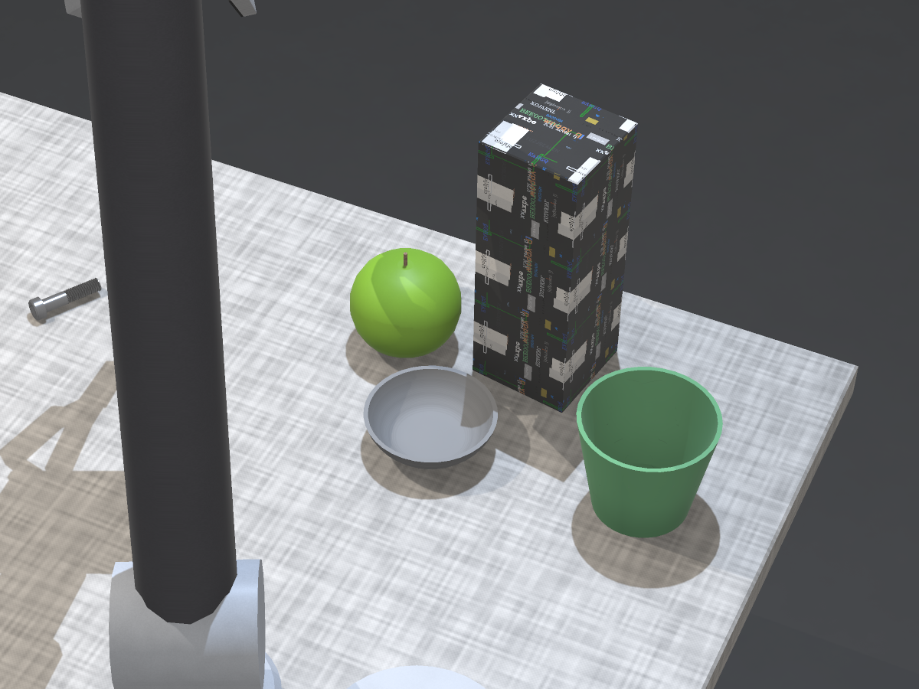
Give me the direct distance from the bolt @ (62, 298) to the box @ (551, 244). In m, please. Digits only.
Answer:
0.37
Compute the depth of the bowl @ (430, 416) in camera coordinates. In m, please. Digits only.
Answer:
1.41
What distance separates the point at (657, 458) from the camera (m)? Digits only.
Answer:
1.37
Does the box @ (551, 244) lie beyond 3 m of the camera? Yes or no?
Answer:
no
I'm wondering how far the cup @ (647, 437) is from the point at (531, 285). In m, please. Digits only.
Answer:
0.12
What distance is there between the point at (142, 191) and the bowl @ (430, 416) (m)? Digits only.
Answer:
0.45
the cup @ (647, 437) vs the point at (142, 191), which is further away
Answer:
cup @ (647, 437)
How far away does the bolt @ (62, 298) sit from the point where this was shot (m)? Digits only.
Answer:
1.47
